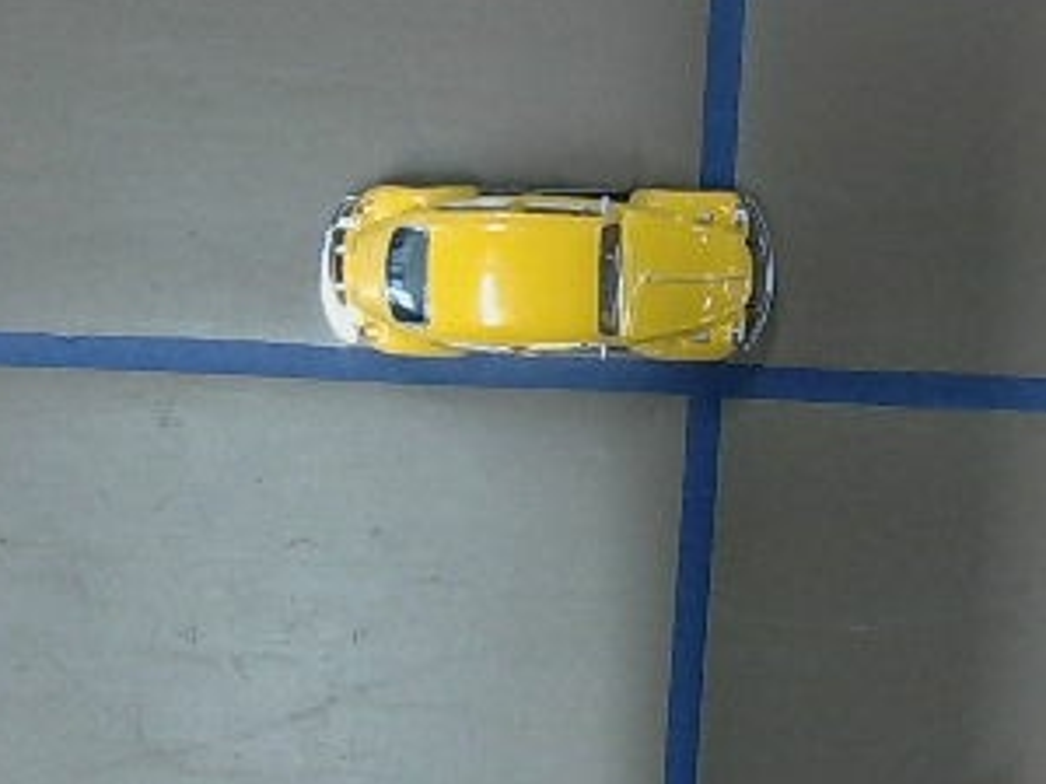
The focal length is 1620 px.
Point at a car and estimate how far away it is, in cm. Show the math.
Location: (435, 271)
Edges: (323, 269), (771, 275)
Apparent size = √((771 − 323)² + (275 − 269)²) = 448 px
True size ≈ 12.7 cm
Depth = focal length × true size ÷ apparent size = 1620 × 12.7 ÷ 448 = 45.9 cm
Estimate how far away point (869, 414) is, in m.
0.48
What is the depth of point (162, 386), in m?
0.48
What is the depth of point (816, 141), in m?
0.46
